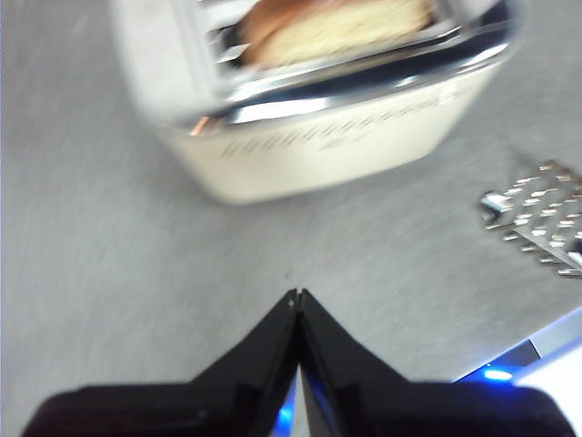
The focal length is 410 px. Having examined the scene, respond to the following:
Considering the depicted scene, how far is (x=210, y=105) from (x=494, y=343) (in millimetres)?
326

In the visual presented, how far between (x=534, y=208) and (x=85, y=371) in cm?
45.2

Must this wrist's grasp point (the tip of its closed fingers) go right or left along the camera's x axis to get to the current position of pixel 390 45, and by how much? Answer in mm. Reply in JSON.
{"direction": "right", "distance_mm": 55}

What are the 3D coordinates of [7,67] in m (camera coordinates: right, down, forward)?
(-0.318, -0.166, 0.453)

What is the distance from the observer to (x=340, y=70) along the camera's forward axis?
240 mm

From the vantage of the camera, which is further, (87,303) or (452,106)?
(87,303)

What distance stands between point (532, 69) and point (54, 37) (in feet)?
1.723

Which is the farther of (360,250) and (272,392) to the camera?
(360,250)

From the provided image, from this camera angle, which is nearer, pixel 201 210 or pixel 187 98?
pixel 187 98

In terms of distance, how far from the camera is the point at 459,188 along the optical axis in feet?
1.358

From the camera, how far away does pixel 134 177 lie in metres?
0.422

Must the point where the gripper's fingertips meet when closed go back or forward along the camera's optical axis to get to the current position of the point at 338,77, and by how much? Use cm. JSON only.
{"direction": "forward", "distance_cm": 10.6}

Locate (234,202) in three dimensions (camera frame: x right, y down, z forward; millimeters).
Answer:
(-64, -17, 414)

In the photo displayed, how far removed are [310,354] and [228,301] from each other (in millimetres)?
308

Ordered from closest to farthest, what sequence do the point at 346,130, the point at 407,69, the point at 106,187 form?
1. the point at 407,69
2. the point at 346,130
3. the point at 106,187

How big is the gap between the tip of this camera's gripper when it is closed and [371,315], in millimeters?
272

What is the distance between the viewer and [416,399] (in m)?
0.054

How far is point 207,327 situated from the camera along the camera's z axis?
1.270 feet

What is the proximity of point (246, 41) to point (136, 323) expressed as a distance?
0.282 metres

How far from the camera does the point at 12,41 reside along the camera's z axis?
0.461 meters

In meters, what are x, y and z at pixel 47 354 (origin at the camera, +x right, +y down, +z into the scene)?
(-0.231, 0.125, 0.383)

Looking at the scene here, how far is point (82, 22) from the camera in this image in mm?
465

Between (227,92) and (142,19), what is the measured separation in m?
0.071

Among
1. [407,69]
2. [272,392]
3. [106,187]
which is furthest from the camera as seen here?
[106,187]

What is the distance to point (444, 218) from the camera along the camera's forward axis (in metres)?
0.407

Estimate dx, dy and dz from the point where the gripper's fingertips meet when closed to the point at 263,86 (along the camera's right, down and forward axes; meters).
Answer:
(-0.020, -0.104, 0.105)

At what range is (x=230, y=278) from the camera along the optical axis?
39.8 cm
